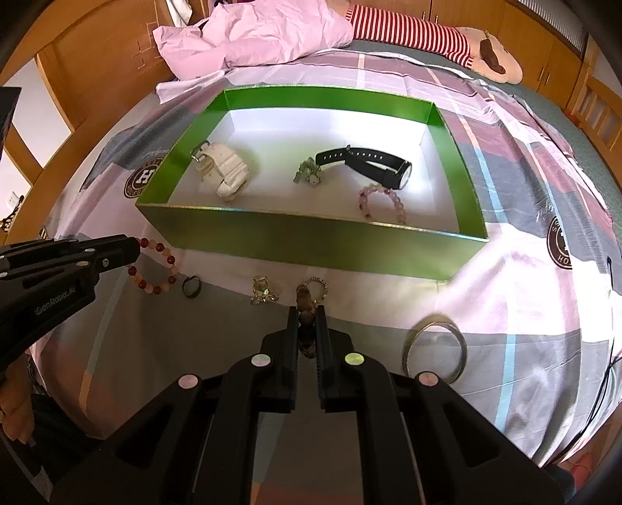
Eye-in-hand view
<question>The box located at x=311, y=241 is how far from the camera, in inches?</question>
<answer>Looks like 7 inches.</answer>
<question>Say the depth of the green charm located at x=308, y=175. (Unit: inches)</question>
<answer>Depth: 10 inches.</answer>
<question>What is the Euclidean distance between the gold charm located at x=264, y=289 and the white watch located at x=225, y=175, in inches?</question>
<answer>Estimated: 4 inches.</answer>
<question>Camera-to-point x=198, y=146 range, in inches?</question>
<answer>It's about 8 inches away.</answer>
